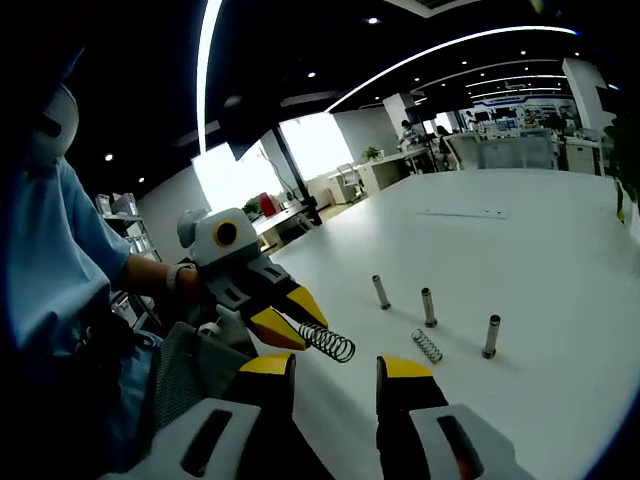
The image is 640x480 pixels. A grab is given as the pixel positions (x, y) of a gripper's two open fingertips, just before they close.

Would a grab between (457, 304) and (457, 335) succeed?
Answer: No

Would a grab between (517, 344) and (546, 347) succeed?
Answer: No

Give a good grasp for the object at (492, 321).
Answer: [[476, 325], [507, 351]]

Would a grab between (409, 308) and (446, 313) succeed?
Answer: Yes

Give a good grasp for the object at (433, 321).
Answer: [[417, 314], [438, 302]]

